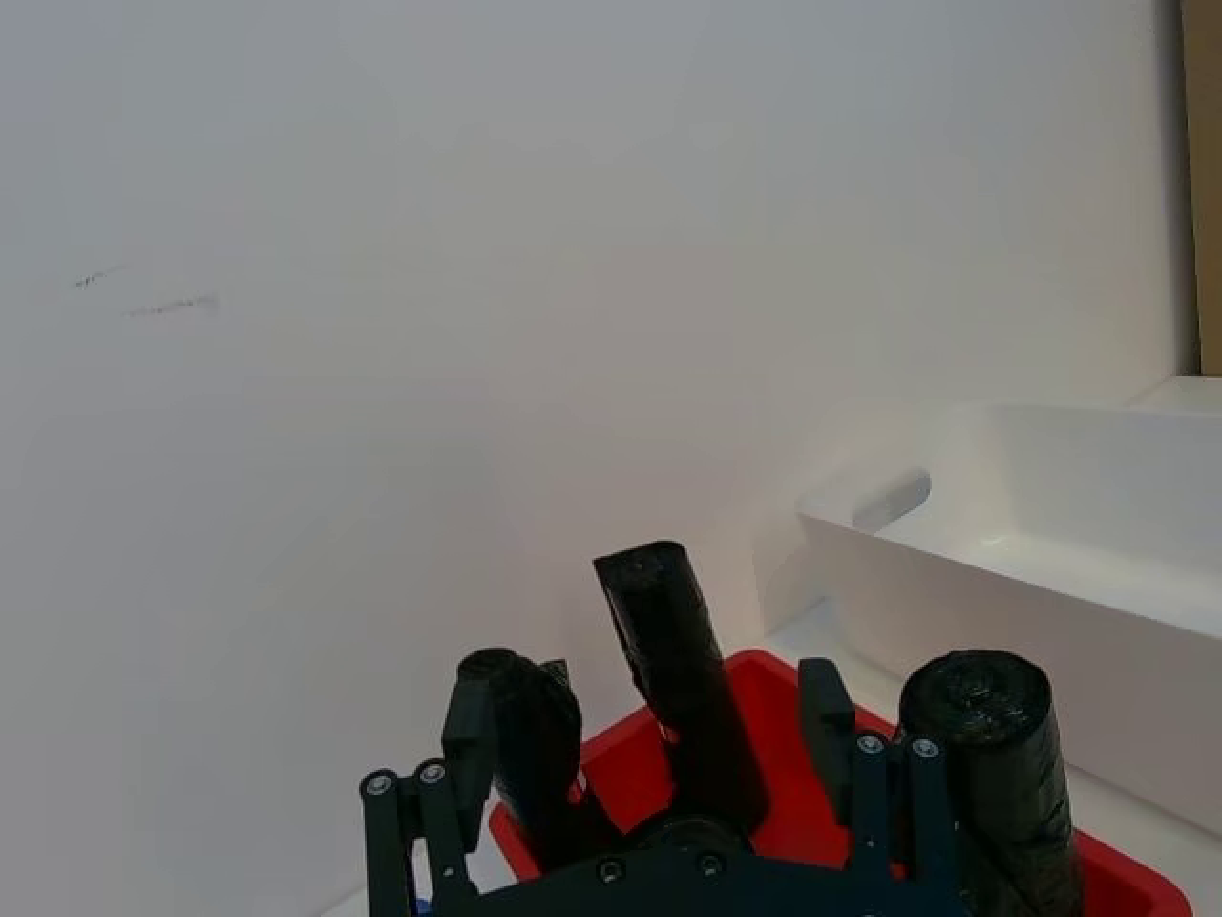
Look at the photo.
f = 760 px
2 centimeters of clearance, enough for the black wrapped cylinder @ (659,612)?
nope
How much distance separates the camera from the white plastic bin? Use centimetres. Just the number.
53.2
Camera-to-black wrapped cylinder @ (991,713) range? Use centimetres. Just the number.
21.4
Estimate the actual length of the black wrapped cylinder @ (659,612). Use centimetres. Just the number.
15.4
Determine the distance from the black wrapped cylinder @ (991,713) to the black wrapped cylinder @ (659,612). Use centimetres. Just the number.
17.4
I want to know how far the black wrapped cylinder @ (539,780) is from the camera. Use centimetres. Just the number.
33.9
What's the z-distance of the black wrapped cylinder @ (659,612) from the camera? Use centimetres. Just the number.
36.5
